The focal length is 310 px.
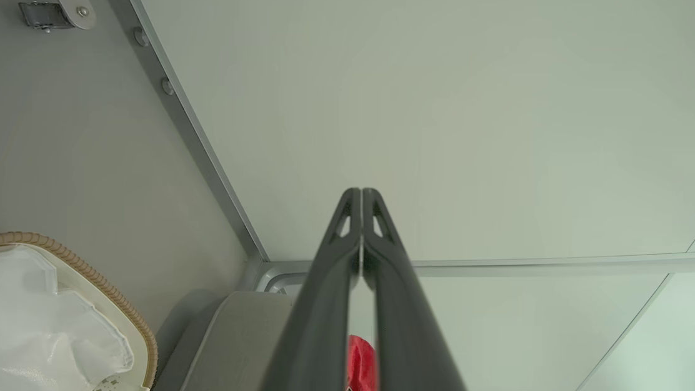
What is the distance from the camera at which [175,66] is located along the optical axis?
1.861 feet

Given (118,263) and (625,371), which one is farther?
(625,371)

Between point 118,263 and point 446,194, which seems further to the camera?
point 446,194

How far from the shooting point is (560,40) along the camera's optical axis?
0.451 metres

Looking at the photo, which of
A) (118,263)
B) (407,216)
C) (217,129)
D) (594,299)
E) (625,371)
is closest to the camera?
(118,263)

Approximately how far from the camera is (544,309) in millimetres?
913

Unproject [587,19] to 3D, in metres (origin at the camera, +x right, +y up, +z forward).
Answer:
(0.367, 0.268, 0.426)

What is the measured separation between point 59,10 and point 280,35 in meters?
0.318

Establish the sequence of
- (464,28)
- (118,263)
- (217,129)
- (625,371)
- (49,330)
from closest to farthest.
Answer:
(49,330), (464,28), (118,263), (217,129), (625,371)

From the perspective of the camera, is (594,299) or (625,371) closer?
(594,299)

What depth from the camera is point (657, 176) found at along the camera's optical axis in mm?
576

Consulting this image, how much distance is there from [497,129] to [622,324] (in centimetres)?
85.7

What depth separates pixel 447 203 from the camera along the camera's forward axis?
2.318ft

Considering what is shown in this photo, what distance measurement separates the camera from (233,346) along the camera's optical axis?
58.3cm

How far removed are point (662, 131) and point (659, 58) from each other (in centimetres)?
15.0

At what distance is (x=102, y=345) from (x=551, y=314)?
1.109 metres

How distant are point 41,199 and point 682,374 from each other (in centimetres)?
194.4

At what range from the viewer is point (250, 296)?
27.42 inches

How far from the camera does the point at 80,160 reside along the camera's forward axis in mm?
474

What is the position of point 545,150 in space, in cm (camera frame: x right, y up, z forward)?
(39.3, 8.9, 58.1)

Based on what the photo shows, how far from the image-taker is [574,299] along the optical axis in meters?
0.864

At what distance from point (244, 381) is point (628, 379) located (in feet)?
4.801

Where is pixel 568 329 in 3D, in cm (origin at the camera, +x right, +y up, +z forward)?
(71.9, -43.6, 96.4)
